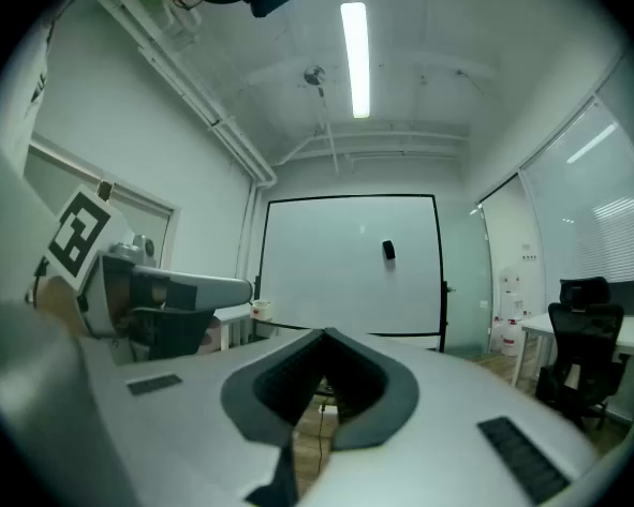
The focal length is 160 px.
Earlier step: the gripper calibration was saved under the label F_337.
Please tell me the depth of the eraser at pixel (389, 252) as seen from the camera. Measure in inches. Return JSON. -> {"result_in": 34.4}
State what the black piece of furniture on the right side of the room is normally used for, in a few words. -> Sitting on
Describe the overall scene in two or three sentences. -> A wide-angle view shows a white-walled room with a large black-framed board on the far side and a lit strip light on the ceiling. The dark jaws of a gripper are in the foreground, with a robot arm and a black-and-white square marker on the left. A black office chair stands by a white table on the right, near glass panels.
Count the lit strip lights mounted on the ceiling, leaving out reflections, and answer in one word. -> One
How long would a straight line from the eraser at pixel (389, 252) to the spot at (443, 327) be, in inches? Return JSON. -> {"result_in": 22.1}
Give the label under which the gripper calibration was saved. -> The gripper calibration was saved under the label F_337.
